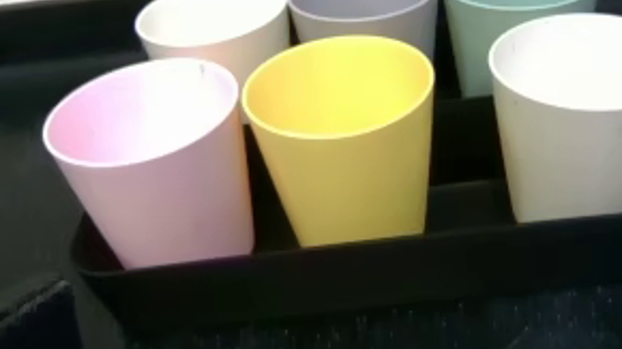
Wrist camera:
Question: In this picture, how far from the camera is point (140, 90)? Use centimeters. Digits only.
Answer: 29.1

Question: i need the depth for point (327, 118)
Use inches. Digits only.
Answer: 11.9

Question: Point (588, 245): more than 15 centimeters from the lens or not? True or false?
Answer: True

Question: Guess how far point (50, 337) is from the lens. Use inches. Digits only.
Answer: 4.1

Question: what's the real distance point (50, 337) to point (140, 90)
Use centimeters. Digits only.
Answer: 19.8

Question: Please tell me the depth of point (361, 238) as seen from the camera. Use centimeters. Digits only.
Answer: 27.5

